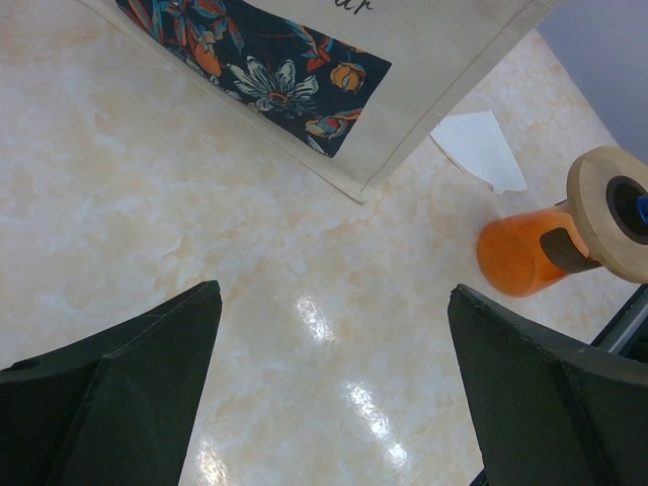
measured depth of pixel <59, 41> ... 34.0cm.
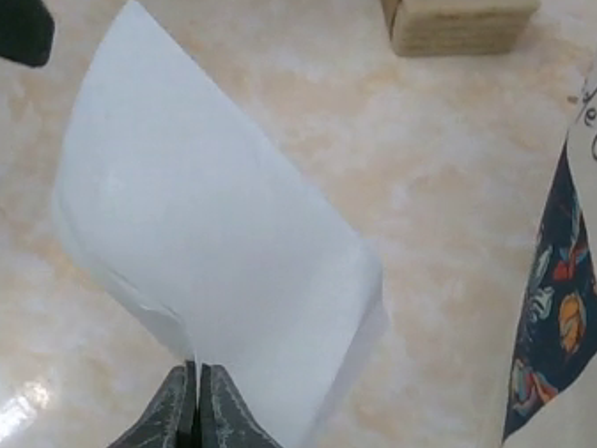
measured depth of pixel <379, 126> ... 53.1cm.
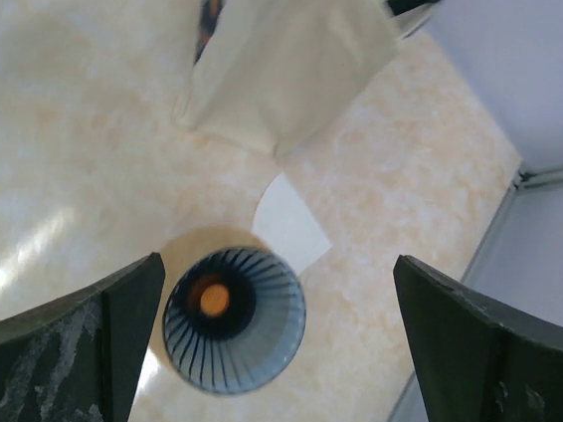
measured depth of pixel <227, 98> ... 41.4cm.
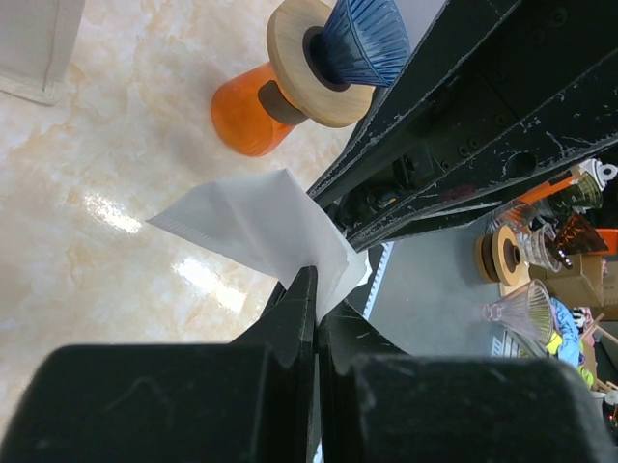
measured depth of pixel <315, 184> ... 15.2cm.
